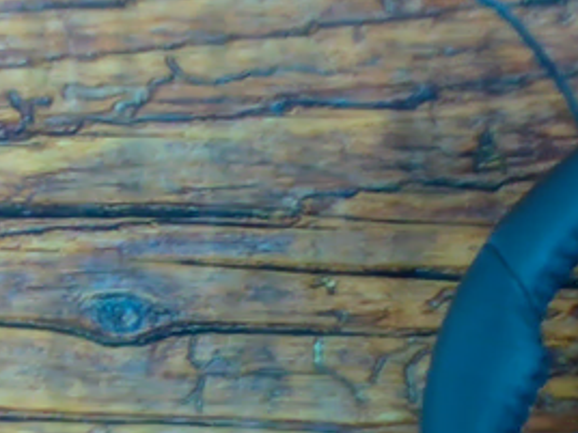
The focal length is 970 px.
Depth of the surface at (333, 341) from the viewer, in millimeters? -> It's about 443 mm away.
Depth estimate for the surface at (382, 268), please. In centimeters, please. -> The camera is 44.2 cm from the surface at (382, 268).
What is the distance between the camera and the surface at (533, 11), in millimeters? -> That's 440 mm.
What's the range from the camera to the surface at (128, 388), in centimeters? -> Estimated at 44.1 cm.
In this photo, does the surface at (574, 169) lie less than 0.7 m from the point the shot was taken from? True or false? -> true
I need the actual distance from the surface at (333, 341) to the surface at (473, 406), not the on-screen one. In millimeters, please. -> Somewhere around 123 mm.
